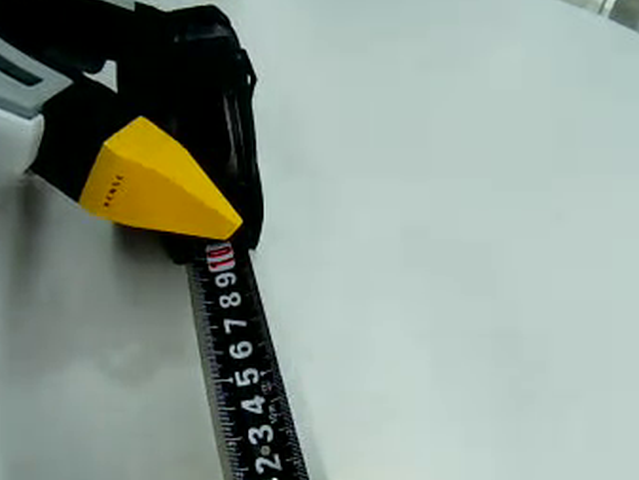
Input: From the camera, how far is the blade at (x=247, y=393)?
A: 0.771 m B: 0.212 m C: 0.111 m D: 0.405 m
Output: C
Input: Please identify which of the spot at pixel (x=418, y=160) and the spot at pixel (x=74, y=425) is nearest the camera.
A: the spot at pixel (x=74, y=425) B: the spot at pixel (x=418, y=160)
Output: A
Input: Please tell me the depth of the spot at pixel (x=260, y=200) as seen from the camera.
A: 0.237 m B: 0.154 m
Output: B
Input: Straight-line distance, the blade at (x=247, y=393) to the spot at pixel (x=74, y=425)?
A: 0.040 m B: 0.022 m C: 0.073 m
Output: C
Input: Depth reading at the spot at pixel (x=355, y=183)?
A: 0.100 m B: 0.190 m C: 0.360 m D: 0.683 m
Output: B
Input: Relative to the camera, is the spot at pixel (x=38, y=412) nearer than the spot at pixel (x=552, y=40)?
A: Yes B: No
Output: A
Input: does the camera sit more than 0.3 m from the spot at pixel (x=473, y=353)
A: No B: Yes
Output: A
